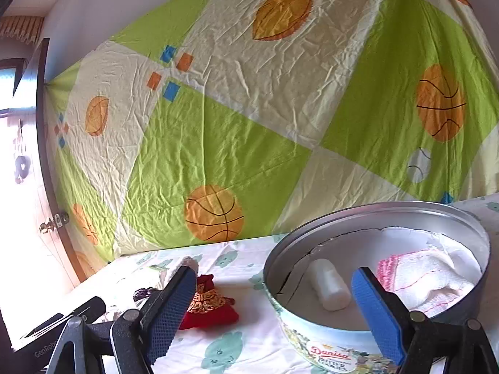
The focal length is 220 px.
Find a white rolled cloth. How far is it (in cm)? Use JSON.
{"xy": [329, 290], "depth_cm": 22.2}
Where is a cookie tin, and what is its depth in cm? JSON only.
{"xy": [343, 350], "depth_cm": 13.2}
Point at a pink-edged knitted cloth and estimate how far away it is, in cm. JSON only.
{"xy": [420, 281], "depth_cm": 17.5}
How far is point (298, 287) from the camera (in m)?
0.285
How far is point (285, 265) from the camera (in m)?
0.306
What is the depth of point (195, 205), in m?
0.485
